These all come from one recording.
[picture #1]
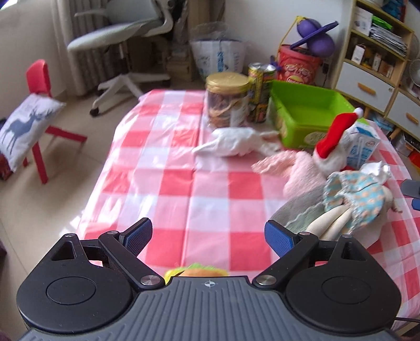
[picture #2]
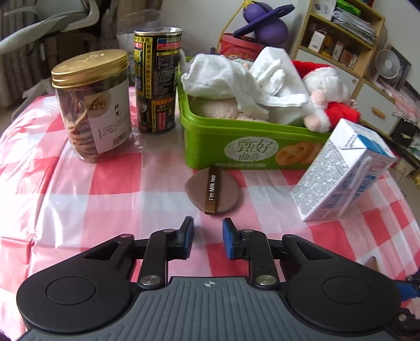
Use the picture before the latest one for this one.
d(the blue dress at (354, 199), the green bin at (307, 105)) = 39.7 cm
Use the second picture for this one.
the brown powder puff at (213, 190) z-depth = 18.0 cm
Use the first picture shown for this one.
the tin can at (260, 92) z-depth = 35.6 cm
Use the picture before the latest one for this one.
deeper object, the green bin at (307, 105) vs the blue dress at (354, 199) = the green bin
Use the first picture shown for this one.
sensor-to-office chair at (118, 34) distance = 65.6 cm
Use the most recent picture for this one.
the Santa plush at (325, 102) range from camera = 17.2 cm
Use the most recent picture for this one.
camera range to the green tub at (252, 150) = 19.3 cm
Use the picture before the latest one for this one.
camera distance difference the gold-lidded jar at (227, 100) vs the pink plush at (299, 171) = 7.4 cm
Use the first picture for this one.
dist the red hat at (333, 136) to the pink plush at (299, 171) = 8.1 cm
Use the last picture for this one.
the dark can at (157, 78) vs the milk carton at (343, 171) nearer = the milk carton
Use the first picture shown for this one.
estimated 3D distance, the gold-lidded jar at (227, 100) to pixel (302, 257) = 30.9 cm
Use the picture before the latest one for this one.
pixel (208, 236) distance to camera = 25.2 cm
